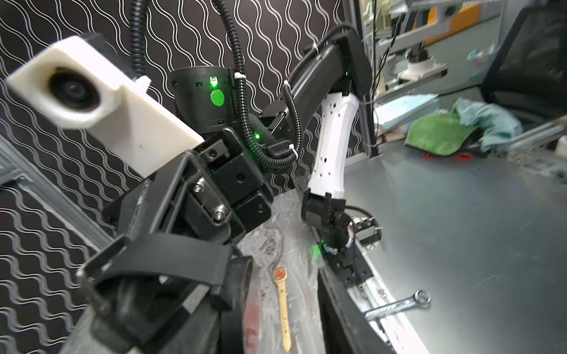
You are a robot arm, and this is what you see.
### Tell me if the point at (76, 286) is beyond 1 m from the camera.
no

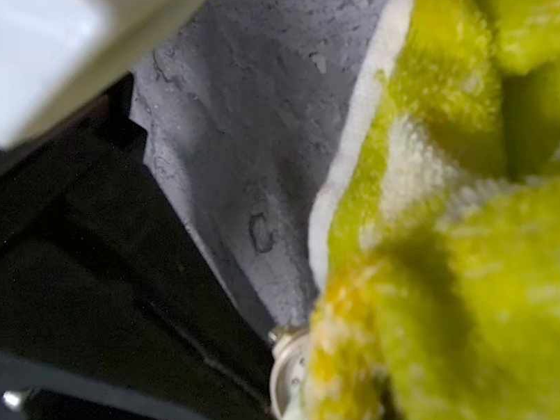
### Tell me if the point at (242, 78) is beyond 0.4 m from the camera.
no

